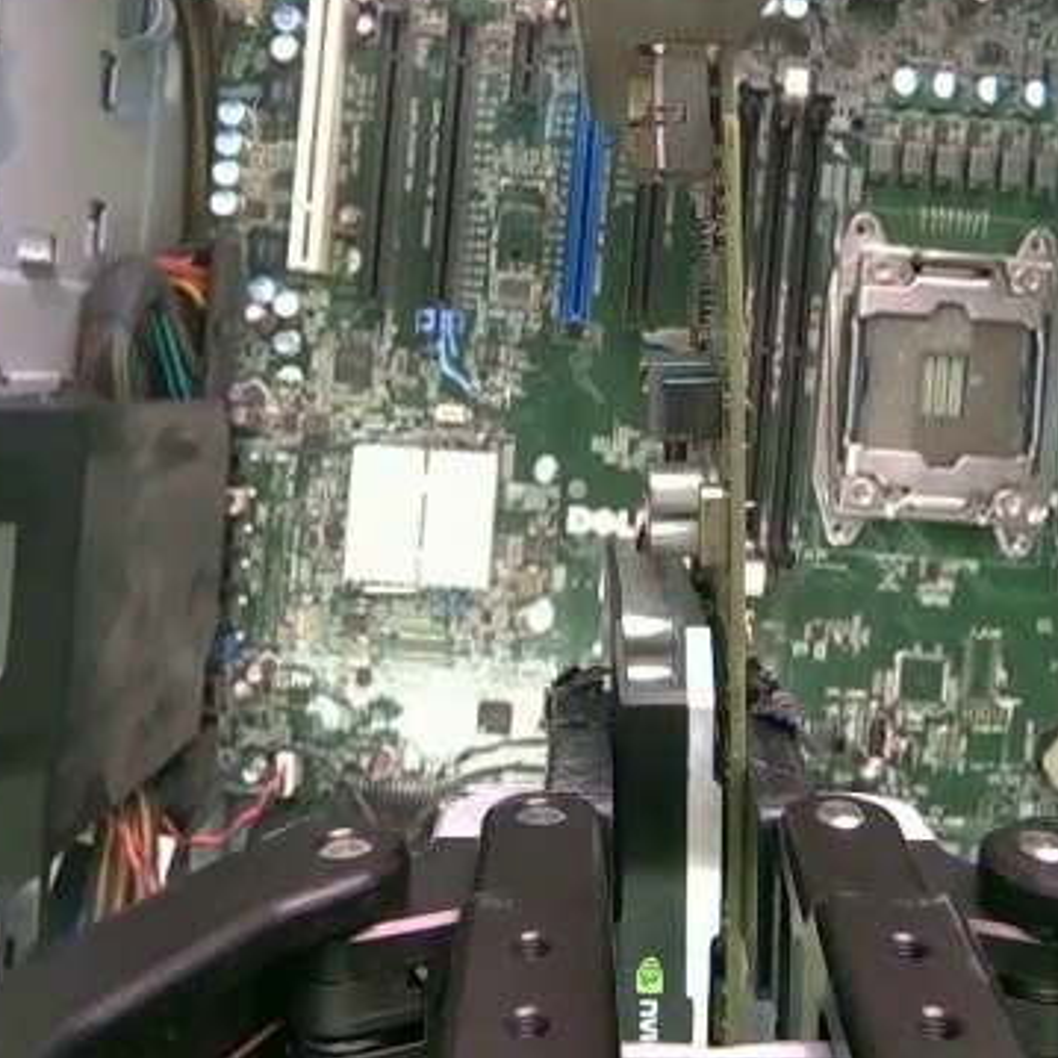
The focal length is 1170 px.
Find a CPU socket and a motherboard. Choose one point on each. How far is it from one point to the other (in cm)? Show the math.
CPU socket: pixel (947, 343), depth ≈ 36.1 cm
Motherboard: pixel (991, 122), depth ≈ 36.3 cm
Difference across the image ≈ 7.1 cm
Depth difference = 36.3 - 36.1 = 0.2 cm
Distance = √(difference across the image² + depth difference²) = √(7.1² + 0.2²) = 7.1 cm
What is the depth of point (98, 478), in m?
0.250
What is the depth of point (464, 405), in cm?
35.9
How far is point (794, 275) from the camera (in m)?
0.360
